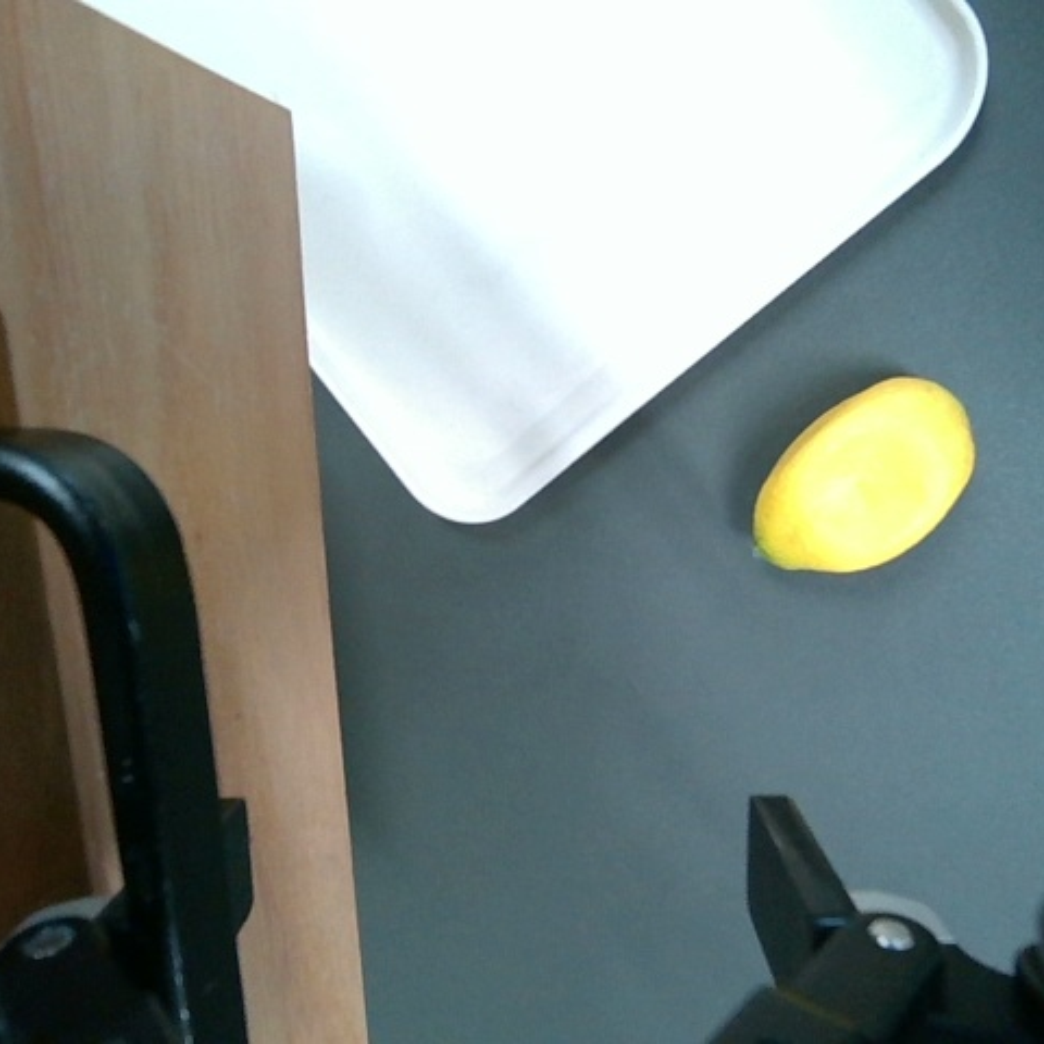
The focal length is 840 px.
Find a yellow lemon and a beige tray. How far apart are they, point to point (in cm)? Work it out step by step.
Yellow lemon: at (864, 473), depth ≈ 28.8 cm
Beige tray: at (557, 194), depth ≈ 32.9 cm
Offset across the image ≈ 15.4 cm
Depth offset = 32.9 - 28.8 = 4.1 cm
Straight-line distance = sqrt(offset across the image^2 + depth offset^2) = sqrt(15.4^2 + 4.1^2) = 15.9 cm
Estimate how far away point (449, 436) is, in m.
0.362
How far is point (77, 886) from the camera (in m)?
0.134
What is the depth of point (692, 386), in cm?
33.6
